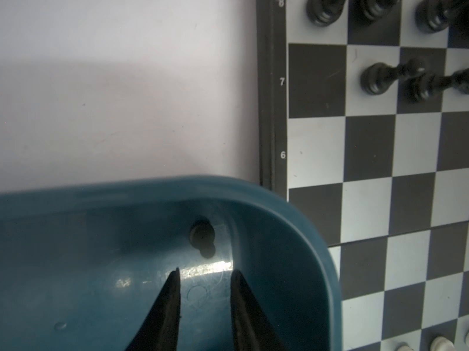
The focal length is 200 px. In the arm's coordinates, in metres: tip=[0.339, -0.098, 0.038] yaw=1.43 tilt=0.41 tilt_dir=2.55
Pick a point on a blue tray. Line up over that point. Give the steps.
Blue tray: pixel (49, 258)
Where the gripper would land: (196, 255)
Error right in the image ≈ -0.079 m
Error up in the image ≈ 0.005 m
Image right, in the arm's axes = (cos(yaw), sin(yaw)) = (cos(1.43), sin(1.43)) = (0.140, 0.990)
Image up, in the arm's axes = (-sin(yaw), cos(yaw)) = (-0.990, 0.140)
Move = error right × image right + error up × image up = -0.079 × (0.140, 0.990) + 0.005 × (-0.990, 0.140) = (-0.016, -0.078) m
New position = tip + move = (0.339, -0.098) + (-0.016, -0.078) = (0.323, -0.176) m
Distance to move = √((-0.016)² + (-0.078)²) = 0.080 m
Already lined up (within 0.02 m)? 0.080 ≥ 0.02, so no
